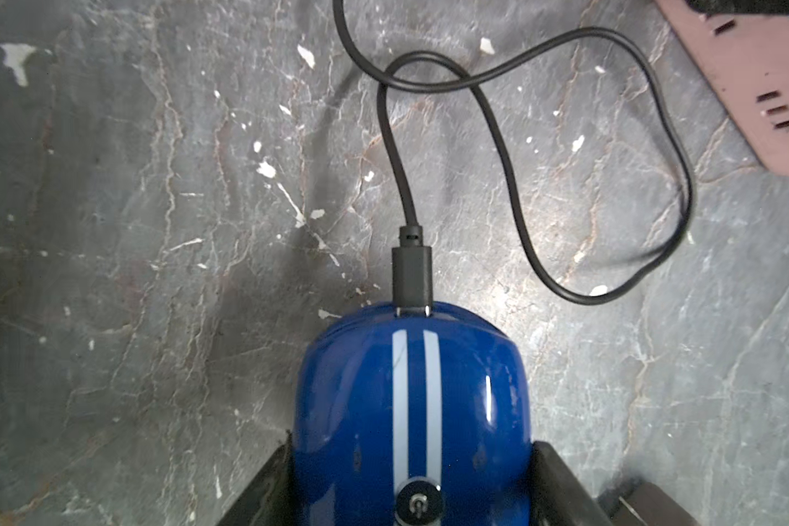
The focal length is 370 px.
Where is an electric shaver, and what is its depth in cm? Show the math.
Position in the image: (459, 391)
Edge pixels: (293, 455), (531, 452)
Span in the image = √((531 − 293)² + (455 − 452)²) = 238 px
True span ≈ 5.0 cm
Distance from the camera = focal length × true span / span in the image = 370 × 5.0 / 238 = 7.8 cm
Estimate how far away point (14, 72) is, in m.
0.105
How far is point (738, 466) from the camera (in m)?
0.168
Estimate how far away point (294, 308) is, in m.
0.125
